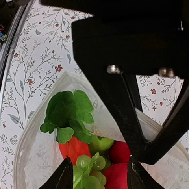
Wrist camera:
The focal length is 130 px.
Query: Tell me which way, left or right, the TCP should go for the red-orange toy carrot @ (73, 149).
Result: left
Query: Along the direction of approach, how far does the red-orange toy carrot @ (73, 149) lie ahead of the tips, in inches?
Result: About 1.9 in, forward only.
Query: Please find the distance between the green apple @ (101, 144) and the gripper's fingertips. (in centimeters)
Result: My estimate: 10.9 cm.
